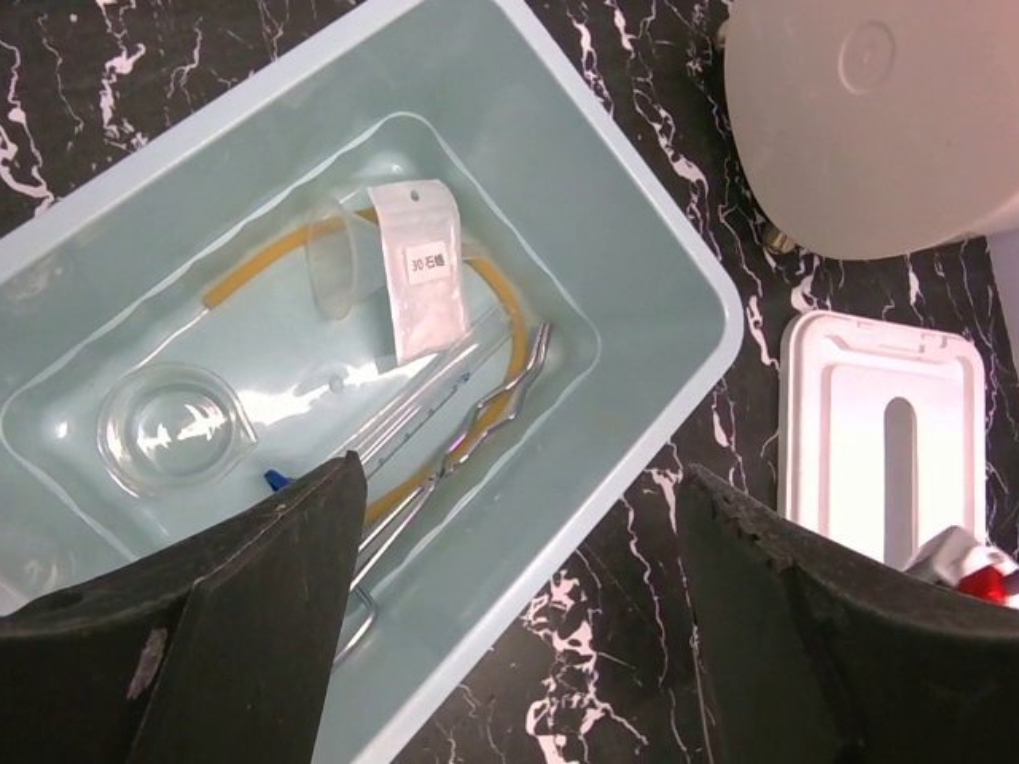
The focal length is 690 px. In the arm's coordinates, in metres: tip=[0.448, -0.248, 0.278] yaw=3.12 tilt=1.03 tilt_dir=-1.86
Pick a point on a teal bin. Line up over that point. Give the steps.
Teal bin: pixel (432, 91)
Where the gripper would land: (330, 461)
Gap right in the image ≈ 0.033 m
Gap up in the image ≈ 0.186 m
Image right, in the arm's axes = (cos(yaw), sin(yaw)) = (cos(3.12), sin(3.12)) = (-1.000, 0.022)
Image up, in the arm's axes = (-sin(yaw), cos(yaw)) = (-0.022, -1.000)
Move = gap right × image right + gap up × image up = 0.033 × (-1.000, 0.022) + 0.186 × (-0.022, -1.000) = (-0.037, -0.185) m
Goal = tip + move = (0.448, -0.248) + (-0.037, -0.185) = (0.411, -0.433) m
Length of the move = √((-0.037)² + (-0.185)²) = 0.189 m
Lined up before the move (within 0.02 m)? 0.189 ≥ 0.02, so no
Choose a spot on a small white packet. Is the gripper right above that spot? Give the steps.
Small white packet: pixel (413, 202)
Where the gripper would land: (330, 461)
Gap right in the image ≈ 0.033 m
Gap up in the image ≈ 0.138 m
Image right, in the arm's axes = (cos(yaw), sin(yaw)) = (cos(3.12), sin(3.12)) = (-1.000, 0.022)
Image up, in the arm's axes = (-sin(yaw), cos(yaw)) = (-0.022, -1.000)
Move = gap right × image right + gap up × image up = 0.033 × (-1.000, 0.022) + 0.138 × (-0.022, -1.000) = (-0.036, -0.137) m
Goal = tip + move = (0.448, -0.248) + (-0.036, -0.137) = (0.412, -0.385) m
Length of the move = √((-0.036)² + (-0.137)²) = 0.142 m
Lined up (within 0.02 m)? 0.142 ≥ 0.02, so no
